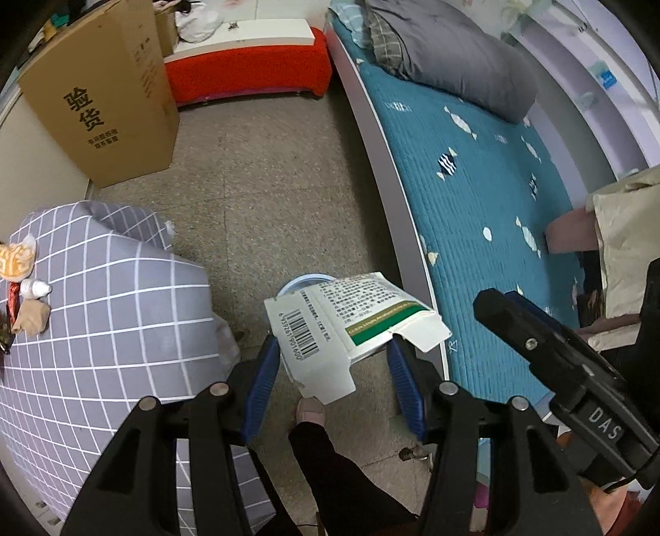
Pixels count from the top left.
Where along the depth axis is the flattened white medicine box at [351, 326], counting from the camera?
=> Looks like 117 millimetres.
Need the camera-distance difference: the teal quilt at [474, 198] minus the surface at [319, 299].
=> Looks like 534 millimetres.
Distance of the red bench at [248, 70] relative to the flattened white medicine box at [351, 326]?
=> About 1258 millimetres apart.
Is the red bench at [248, 70] nearer the camera than the surface at [439, 83] is? True or false?
=> false
How far off is the surface at [332, 139] from whoever took this picture?
=> Estimated at 1106 millimetres.
